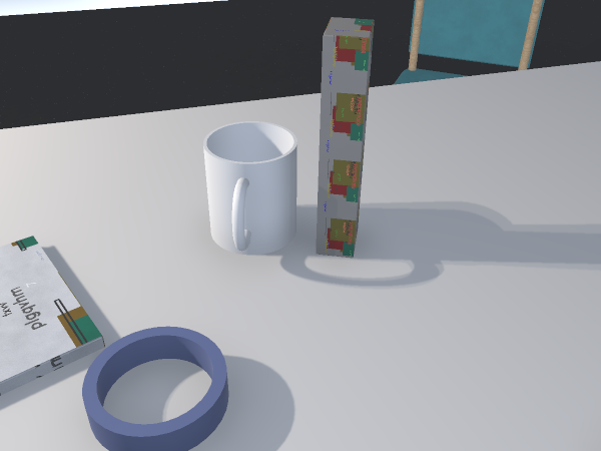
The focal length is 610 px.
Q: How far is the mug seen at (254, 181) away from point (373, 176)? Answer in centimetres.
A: 20.2 cm
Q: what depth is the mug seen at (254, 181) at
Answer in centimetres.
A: 50.9 cm
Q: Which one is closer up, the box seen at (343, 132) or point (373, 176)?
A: the box seen at (343, 132)
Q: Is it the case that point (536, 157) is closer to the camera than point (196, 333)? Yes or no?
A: no
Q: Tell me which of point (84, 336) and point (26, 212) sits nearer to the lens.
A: point (84, 336)
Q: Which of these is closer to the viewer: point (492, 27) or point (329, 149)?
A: point (329, 149)
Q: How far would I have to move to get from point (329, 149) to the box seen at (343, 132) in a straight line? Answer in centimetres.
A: 1.9 cm
